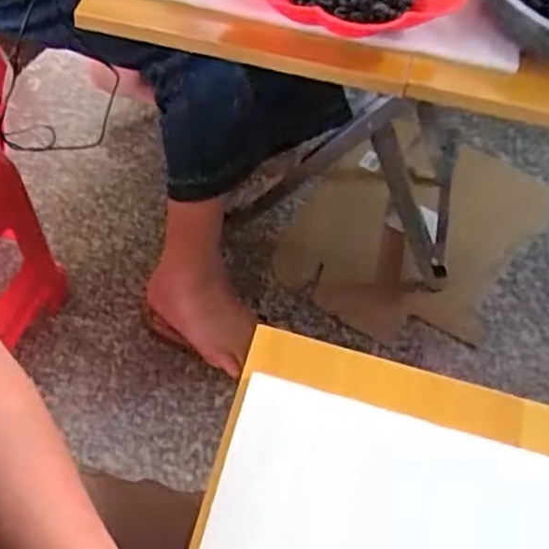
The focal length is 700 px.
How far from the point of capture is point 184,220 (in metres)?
1.142

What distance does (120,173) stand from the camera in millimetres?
1211

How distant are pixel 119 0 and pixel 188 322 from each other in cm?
46.0

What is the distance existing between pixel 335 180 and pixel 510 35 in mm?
687

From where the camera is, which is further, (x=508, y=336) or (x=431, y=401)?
(x=508, y=336)

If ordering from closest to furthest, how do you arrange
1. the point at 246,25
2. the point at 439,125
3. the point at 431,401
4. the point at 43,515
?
the point at 43,515
the point at 431,401
the point at 246,25
the point at 439,125

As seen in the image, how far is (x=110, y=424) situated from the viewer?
92.5 cm

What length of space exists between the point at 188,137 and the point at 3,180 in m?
0.268

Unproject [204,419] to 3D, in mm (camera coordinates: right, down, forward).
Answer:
(-95, 196, 937)

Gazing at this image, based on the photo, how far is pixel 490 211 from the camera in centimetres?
125.8

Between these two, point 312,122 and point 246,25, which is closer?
point 246,25

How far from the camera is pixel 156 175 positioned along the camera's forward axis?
1200 millimetres

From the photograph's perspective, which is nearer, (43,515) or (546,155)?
(43,515)

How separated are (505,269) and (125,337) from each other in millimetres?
604

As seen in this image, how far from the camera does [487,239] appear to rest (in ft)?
3.961

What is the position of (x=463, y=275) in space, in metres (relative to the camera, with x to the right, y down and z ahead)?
(0.287, 0.004, 1.145)

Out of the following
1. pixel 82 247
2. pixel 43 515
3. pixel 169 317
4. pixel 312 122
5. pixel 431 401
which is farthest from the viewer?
pixel 82 247

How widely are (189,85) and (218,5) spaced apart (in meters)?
0.230

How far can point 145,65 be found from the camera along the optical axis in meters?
0.855

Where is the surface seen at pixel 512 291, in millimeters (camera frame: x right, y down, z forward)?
(357, 28, 1141)

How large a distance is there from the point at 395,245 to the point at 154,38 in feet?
2.164

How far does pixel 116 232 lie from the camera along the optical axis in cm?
112.7

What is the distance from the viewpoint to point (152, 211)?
115.4cm
